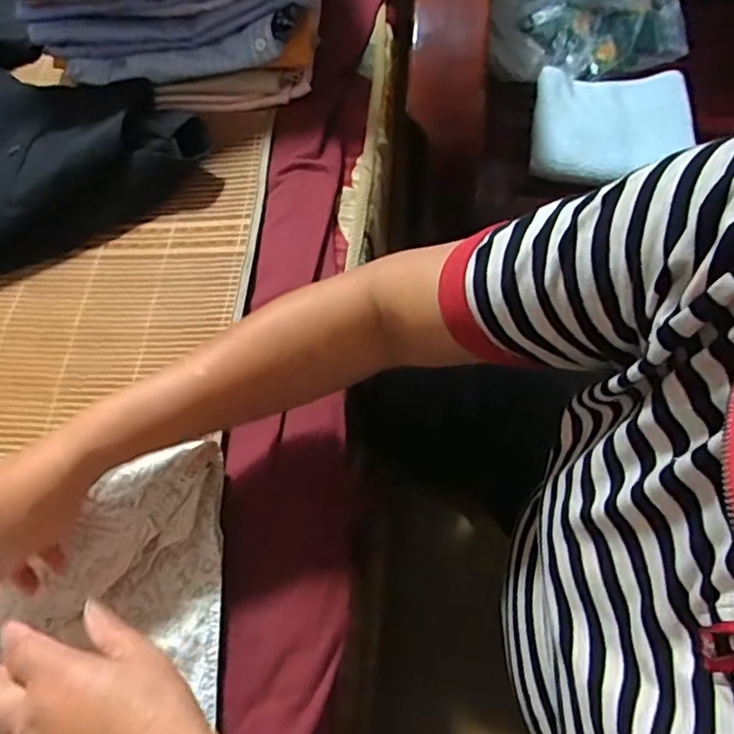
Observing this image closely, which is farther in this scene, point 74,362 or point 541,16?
point 541,16

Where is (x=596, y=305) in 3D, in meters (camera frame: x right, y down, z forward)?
(0.113, -0.030, 0.308)

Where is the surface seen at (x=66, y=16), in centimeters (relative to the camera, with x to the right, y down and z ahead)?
(-29.2, -34.1, 60.7)

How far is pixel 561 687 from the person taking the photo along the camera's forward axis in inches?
13.40

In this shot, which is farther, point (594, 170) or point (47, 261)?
point (594, 170)

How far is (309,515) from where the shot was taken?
536 mm

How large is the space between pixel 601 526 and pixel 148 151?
0.518 meters

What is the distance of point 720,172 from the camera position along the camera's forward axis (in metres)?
0.256

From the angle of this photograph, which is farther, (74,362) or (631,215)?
(74,362)

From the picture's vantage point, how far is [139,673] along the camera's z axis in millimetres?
355

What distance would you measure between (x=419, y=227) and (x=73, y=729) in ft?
2.241

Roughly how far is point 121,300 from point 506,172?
0.491 m

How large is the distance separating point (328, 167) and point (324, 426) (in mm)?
275

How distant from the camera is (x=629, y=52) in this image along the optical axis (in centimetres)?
85.5

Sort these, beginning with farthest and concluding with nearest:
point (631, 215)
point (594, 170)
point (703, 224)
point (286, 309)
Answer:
point (594, 170) > point (286, 309) > point (631, 215) > point (703, 224)

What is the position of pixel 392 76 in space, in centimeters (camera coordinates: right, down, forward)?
(3.1, -34.4, 74.0)

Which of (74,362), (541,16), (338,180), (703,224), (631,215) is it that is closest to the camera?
(703,224)

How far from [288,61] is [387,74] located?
136 mm

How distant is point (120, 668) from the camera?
35.4cm

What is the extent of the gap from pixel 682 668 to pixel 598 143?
1.974 feet

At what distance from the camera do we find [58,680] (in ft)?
1.121

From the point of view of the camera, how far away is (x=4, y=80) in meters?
0.695

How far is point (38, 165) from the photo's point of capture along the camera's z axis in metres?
0.574
